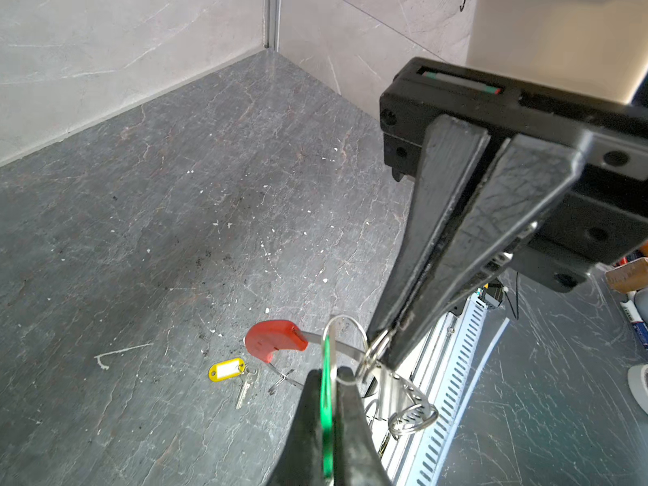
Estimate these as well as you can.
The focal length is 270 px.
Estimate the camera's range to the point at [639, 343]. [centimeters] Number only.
56.6

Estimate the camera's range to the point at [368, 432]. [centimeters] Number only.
7.0

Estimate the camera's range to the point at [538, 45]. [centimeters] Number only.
8.3

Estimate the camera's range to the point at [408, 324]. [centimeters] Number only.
8.5

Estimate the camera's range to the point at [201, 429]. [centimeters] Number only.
37.0

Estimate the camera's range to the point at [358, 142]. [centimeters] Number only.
69.1

